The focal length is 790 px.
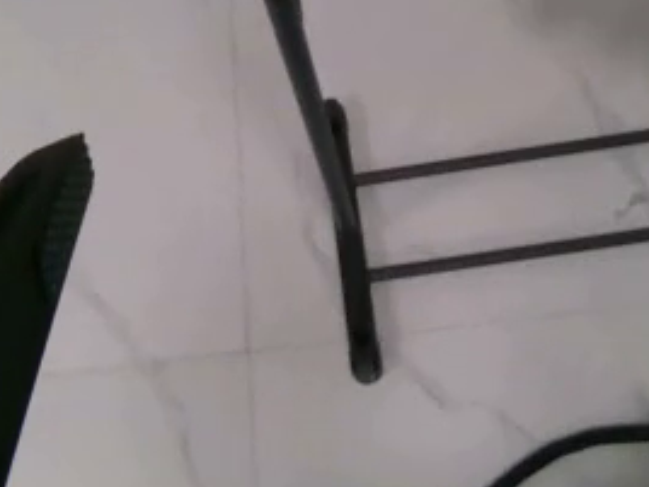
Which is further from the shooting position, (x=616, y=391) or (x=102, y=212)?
(x=102, y=212)

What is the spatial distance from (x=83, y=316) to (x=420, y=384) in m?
0.465

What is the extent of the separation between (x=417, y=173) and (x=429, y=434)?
1.165ft

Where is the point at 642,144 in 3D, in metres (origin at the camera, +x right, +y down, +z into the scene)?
(0.444, -0.140, 1.093)

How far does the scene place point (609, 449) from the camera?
974mm

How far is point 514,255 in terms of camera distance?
1.062 meters

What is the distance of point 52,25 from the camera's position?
1273 mm

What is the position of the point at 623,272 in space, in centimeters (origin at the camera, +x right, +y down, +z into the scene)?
(39.3, 3.7, 104.3)

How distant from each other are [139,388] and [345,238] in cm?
33.5

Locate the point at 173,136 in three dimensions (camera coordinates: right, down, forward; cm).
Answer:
(-22.8, -16.2, 118.1)

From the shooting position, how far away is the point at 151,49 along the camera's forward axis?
123.8 cm

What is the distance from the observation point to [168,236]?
1.127m

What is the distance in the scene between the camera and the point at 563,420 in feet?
3.250

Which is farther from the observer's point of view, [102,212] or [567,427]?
[102,212]

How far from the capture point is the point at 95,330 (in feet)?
3.573

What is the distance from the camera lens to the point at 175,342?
42.26 inches

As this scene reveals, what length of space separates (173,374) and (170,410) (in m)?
0.047

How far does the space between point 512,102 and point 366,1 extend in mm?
288

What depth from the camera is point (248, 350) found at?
1.060 meters

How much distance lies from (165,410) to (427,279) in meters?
0.383
